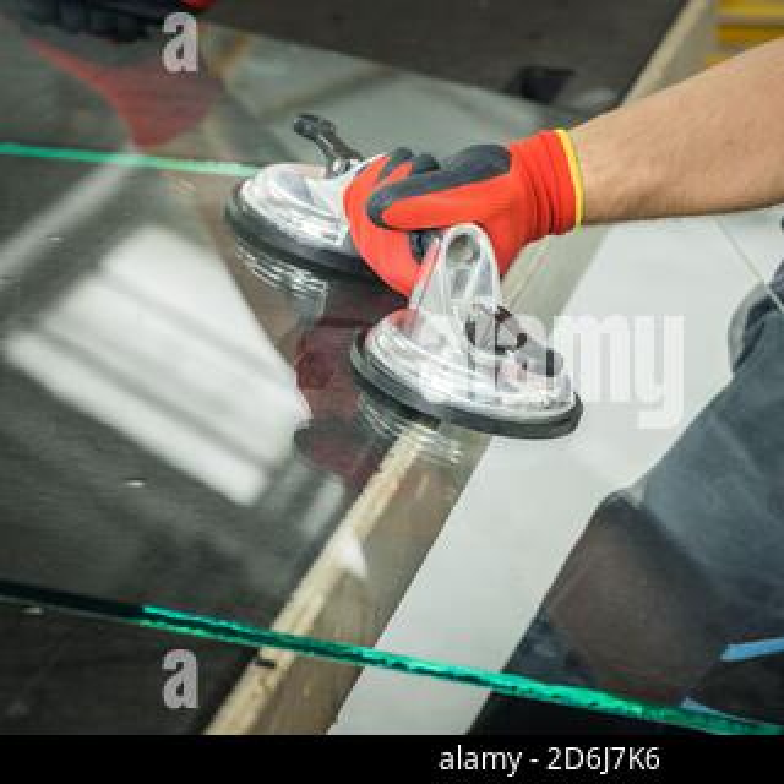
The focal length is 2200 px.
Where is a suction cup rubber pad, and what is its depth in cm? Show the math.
Location: (454, 415)
Endpoints: (354, 368), (572, 432)
Apparent size = sqrt((572 - 354)^2 + (432 - 368)^2) = 227 px
True size ≈ 12.5 cm
Distance = focal length * true size / apparent size = 2200 * 12.5 / 227 = 121.1 cm
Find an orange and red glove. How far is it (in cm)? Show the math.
Location: (464, 197)
Endpoints: (349, 224), (579, 177)
Apparent size = sqrt((579 - 349)^2 + (224 - 177)^2) = 235 px
True size ≈ 12.7 cm
Distance = focal length * true size / apparent size = 2200 * 12.7 / 235 = 118.9 cm
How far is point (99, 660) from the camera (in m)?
1.147
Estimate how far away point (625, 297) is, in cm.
139.4
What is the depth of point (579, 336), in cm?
133.1
